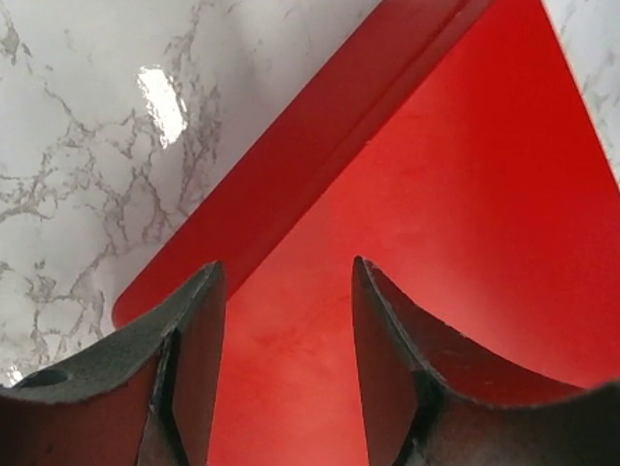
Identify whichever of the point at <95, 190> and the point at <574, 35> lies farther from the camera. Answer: the point at <574, 35>
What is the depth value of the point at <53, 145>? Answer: 8 inches
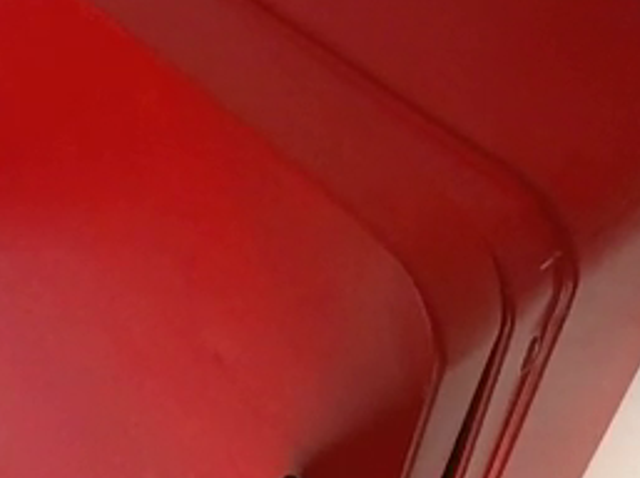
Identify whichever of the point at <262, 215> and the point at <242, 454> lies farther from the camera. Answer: the point at <242, 454>
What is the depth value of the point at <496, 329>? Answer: 4 inches
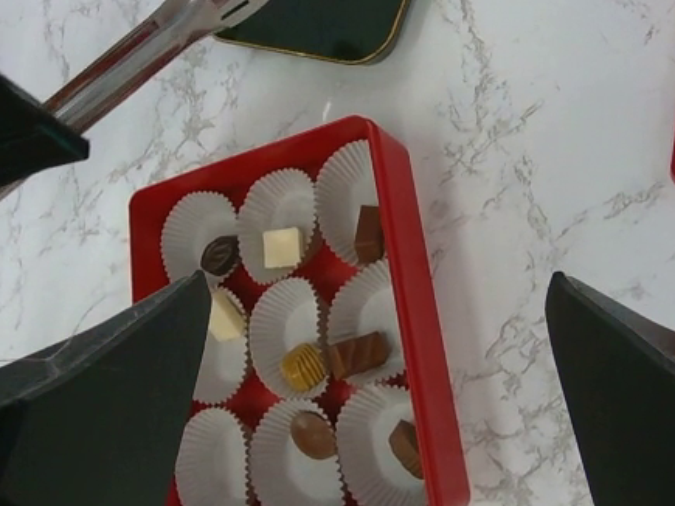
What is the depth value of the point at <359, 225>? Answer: 16 inches
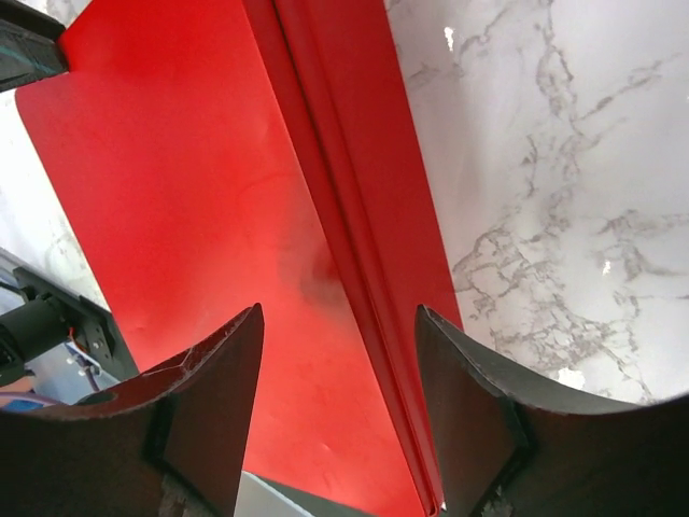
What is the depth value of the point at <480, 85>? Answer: 6 inches
